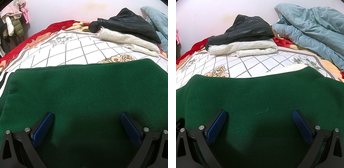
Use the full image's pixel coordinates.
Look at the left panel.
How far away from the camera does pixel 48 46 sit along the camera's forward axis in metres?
0.473

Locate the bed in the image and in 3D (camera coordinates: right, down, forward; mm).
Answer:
[73, 48], at (-62, -196, 420)

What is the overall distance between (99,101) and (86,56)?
29.7 centimetres

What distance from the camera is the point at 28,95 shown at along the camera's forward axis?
0.111 m

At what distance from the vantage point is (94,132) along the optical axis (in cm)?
8.3

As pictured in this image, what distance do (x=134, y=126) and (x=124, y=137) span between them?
0.029 meters

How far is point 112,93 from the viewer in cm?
11.2

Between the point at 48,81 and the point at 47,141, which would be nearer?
the point at 47,141

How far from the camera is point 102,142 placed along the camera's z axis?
7.3cm

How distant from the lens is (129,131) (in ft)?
0.215

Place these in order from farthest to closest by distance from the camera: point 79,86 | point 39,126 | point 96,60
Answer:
point 96,60, point 79,86, point 39,126

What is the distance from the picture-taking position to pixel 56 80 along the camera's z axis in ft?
0.413

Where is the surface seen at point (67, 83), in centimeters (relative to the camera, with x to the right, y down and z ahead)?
(-2.5, -0.1, 12.3)

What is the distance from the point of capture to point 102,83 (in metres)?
0.121

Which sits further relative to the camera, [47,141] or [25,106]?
[25,106]

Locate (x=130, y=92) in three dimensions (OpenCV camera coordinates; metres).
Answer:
(0.071, 0.013, 0.109)

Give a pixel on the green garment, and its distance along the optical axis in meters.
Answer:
(86, 91), 0.116 meters

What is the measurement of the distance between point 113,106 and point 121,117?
0.019 meters

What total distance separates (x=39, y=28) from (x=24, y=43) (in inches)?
28.29
